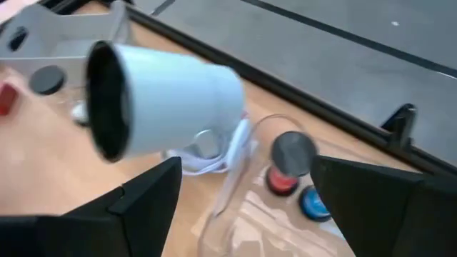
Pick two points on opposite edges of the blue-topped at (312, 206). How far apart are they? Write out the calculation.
Physical size ≈ 4.3 cm
Opposite edges: (303, 190), (321, 221)
Size in pixels = √((321 - 303)² + (221 - 190)²) = 36 px
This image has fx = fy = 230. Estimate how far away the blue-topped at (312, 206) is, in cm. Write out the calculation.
Distance from the camera = focal length × physical size / size in pixels = 230 × 4.3 / 36 = 27.5 cm
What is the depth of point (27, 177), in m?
0.351
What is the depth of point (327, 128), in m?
0.354
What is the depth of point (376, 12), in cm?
170.5
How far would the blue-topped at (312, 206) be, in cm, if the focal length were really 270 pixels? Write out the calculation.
Distance from the camera = focal length × physical size / size in pixels = 270 × 4.3 / 36 = 32.2 cm
